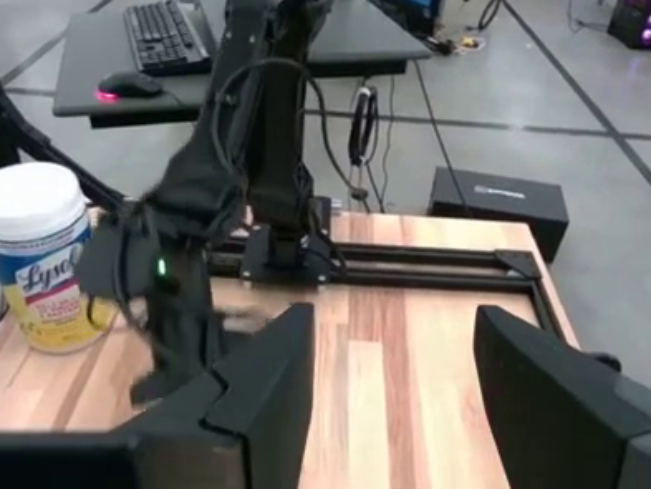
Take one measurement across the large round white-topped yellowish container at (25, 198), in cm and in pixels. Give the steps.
Real size ≈ 22.7 cm
Edge pixels: (17, 164), (66, 350)
Apparent size = √((66 − 17)² + (350 − 164)²) = 192 px
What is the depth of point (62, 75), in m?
1.108
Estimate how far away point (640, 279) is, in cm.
224.0
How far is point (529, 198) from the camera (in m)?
2.209
